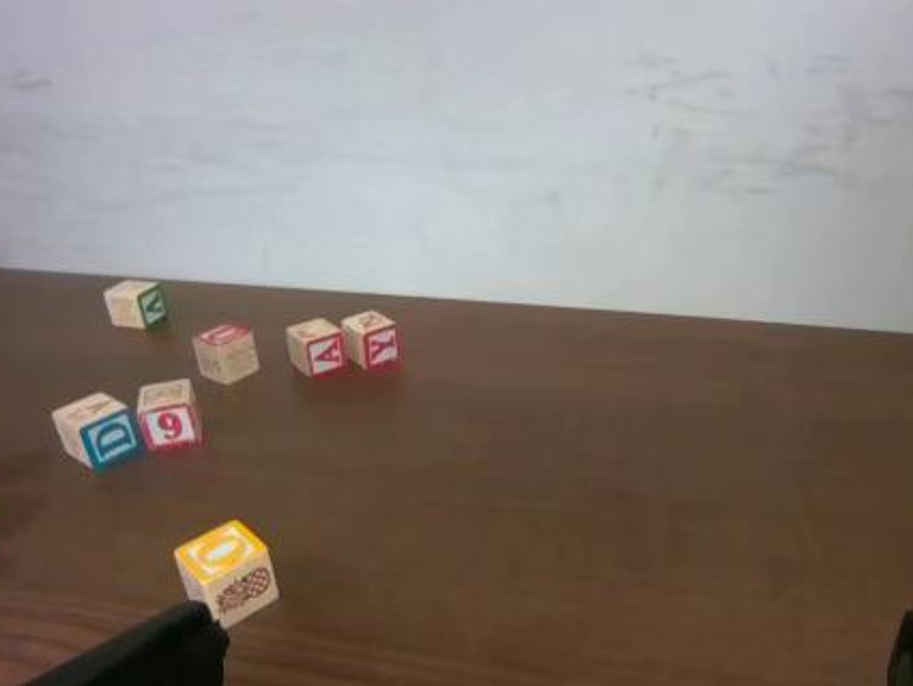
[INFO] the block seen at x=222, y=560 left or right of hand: Left
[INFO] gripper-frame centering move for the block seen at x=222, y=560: 6 in left; 5 in down
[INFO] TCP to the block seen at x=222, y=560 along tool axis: 7 in
